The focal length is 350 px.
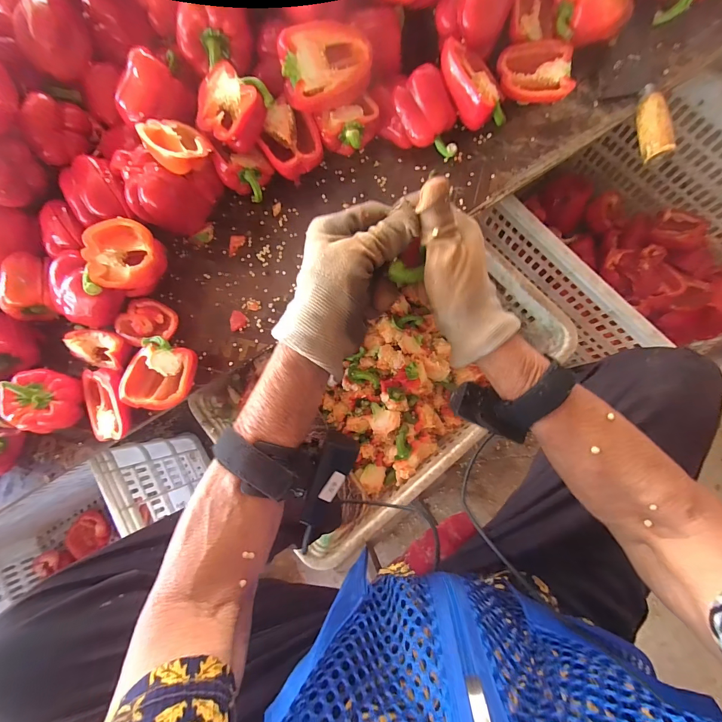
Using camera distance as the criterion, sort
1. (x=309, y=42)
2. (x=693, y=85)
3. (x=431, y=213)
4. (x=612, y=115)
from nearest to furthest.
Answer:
(x=431, y=213) < (x=309, y=42) < (x=612, y=115) < (x=693, y=85)

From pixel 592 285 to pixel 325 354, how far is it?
0.446 meters

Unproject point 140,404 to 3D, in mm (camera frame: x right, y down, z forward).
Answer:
(-281, 56, 442)

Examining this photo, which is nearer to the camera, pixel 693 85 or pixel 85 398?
pixel 85 398

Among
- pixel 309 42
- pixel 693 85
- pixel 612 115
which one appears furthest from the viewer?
pixel 693 85

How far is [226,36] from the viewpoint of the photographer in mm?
422

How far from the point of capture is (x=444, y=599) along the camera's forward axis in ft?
0.739

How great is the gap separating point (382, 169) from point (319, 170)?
9.1 cm

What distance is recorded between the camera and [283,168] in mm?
467

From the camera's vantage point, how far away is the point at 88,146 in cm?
49.4

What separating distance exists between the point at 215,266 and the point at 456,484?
25.21 inches

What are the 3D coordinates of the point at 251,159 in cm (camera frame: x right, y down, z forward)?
(-14.9, -27.4, 46.7)

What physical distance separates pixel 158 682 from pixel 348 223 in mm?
289

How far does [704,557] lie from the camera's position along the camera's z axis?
0.684 feet

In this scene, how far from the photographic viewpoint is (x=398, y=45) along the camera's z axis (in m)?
0.443

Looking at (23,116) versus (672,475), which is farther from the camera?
(23,116)

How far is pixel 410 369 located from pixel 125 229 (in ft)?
1.440

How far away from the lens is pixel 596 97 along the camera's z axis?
45.5 centimetres

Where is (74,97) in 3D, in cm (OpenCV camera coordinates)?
(-40.1, -36.9, 48.0)

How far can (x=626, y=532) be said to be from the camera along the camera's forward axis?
0.256 metres

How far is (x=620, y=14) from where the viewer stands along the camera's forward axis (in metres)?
0.413

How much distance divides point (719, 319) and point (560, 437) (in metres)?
0.629

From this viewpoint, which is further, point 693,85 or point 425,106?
point 693,85
